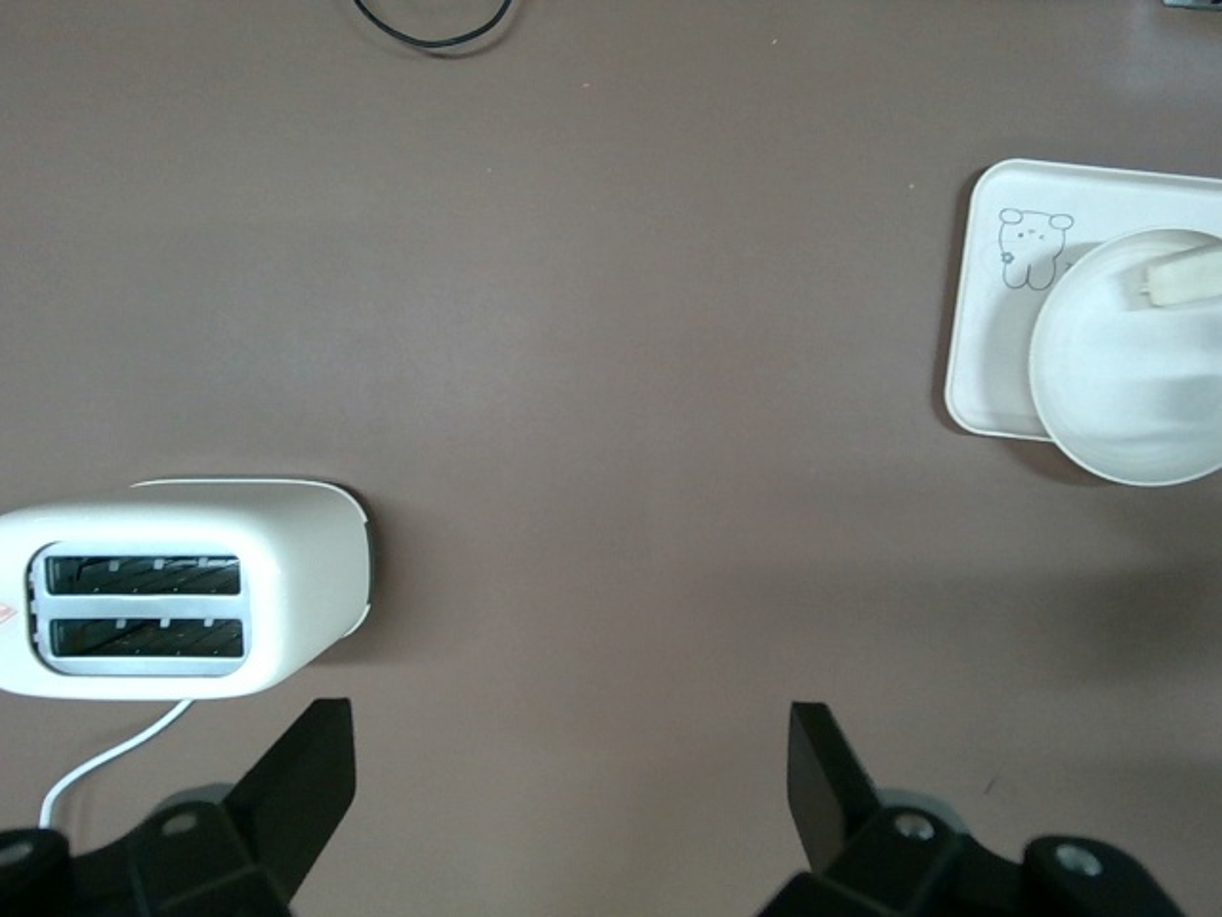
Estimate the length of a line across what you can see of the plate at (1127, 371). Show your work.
True size ≈ 19.8 cm
Edges: (1125, 235), (1125, 482)
Size in pixels = 482 - 235 = 247 px
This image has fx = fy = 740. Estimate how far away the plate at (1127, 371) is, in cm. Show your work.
Depth = focal length × true size / size in pixels = 740 × 19.8 / 247 = 59.3 cm
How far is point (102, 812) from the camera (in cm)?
65.5
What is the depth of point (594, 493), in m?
0.627
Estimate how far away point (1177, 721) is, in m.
0.632
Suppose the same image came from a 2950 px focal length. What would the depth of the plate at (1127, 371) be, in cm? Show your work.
Depth = focal length × true size / size in pixels = 2950 × 19.8 / 247 = 236.5 cm
